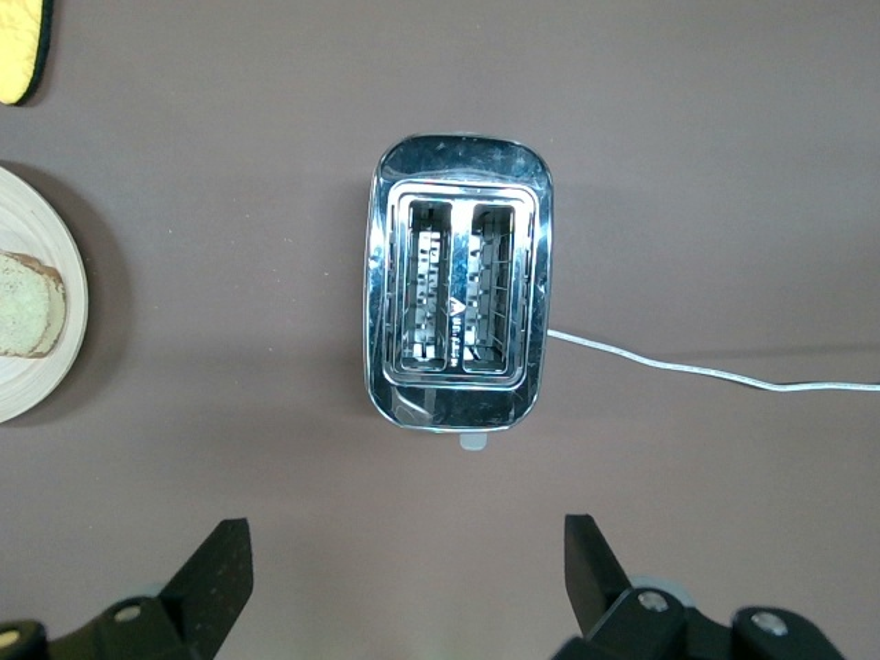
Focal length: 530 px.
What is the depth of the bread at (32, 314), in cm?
58.2
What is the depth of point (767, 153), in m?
0.615
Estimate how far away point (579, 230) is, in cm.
61.7
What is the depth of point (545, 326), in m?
0.450
